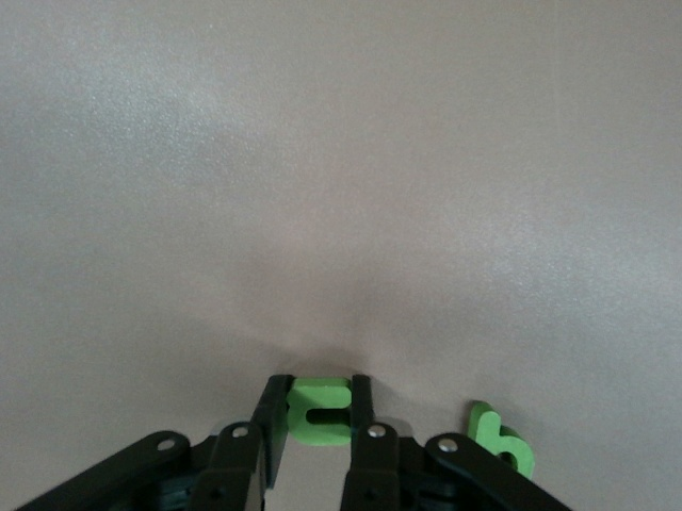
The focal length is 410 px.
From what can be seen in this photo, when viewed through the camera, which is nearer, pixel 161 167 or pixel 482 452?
pixel 482 452

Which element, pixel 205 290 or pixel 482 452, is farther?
pixel 205 290

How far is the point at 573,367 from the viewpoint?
0.158 meters

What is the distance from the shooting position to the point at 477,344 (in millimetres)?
156

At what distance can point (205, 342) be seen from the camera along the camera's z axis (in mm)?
155

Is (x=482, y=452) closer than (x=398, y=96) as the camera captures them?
Yes

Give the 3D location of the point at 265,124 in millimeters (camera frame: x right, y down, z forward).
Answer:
(-28, -48, 147)

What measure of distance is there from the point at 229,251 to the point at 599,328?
0.467ft

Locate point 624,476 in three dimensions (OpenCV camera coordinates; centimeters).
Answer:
(11.2, 8.6, 16.3)

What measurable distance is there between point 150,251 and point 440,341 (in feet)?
0.369

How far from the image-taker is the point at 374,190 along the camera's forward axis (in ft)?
0.491

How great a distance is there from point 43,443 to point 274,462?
9.8 centimetres

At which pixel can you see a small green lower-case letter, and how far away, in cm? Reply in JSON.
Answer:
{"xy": [321, 410], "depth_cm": 15.6}

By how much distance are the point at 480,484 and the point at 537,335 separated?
0.258 feet

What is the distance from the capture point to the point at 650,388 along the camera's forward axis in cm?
15.9

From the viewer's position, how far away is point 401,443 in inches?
4.75

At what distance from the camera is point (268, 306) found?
154mm

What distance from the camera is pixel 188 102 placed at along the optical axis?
145 mm
